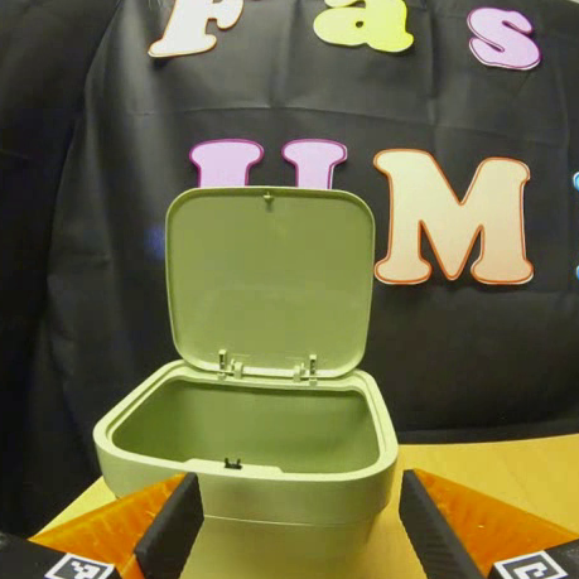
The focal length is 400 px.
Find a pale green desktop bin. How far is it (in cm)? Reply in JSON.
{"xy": [263, 416], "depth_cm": 37.0}
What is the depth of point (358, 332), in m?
0.354
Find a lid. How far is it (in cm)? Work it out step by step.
Pixel: (269, 244)
Endpoints: (167, 281), (372, 281)
Size in pixels = 372 - 167 = 205 px
Actual size ≈ 18.1 cm
Distance from the camera = focal length × actual size / size in pixels = 400 × 18.1 / 205 = 35.3 cm
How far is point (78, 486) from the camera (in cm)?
78.9
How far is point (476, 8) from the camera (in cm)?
67.9
